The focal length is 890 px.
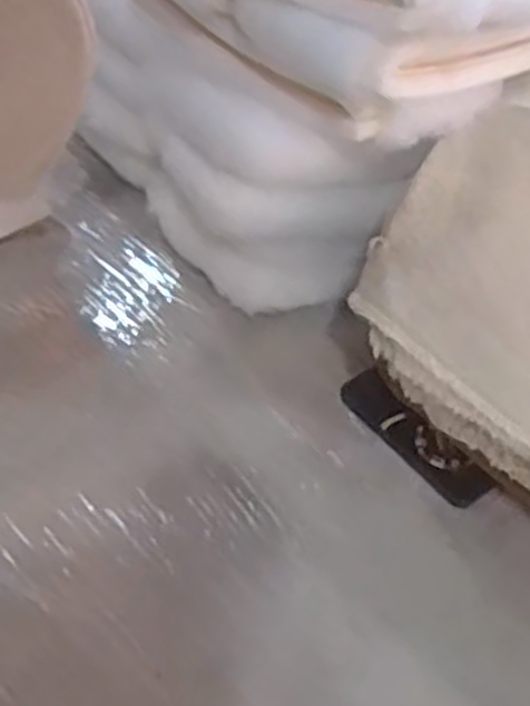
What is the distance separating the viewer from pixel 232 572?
0.712 m

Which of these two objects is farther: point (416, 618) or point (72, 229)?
point (72, 229)

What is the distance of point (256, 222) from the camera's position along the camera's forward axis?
83.4 centimetres

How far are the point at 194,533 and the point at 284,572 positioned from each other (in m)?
0.080

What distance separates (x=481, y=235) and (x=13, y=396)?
0.446m

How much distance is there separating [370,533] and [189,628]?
16.7cm

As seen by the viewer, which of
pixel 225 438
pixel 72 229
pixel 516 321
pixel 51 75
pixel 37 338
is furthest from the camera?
pixel 72 229

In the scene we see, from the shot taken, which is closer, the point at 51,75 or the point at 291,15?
the point at 51,75

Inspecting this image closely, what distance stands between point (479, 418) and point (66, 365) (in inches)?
15.58

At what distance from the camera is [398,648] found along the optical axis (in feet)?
2.240

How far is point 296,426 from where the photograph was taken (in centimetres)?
81.3

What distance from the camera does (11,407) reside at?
2.708ft

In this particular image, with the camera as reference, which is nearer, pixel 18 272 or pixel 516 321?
pixel 516 321

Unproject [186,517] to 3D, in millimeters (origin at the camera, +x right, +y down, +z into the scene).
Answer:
(-64, 135, 735)

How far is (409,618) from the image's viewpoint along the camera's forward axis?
697 mm

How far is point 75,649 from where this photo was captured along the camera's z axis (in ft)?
2.185

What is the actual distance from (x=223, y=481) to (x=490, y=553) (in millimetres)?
232

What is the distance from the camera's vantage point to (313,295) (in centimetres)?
89.9

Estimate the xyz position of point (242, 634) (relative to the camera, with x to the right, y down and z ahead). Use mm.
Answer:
(-17, 215, 686)

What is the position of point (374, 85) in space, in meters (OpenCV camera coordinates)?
(0.084, -0.204, 0.670)

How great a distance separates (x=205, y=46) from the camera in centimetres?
84.8

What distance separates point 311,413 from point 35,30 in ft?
1.339

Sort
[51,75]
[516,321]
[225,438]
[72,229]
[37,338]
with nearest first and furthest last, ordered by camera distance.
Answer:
[51,75]
[516,321]
[225,438]
[37,338]
[72,229]
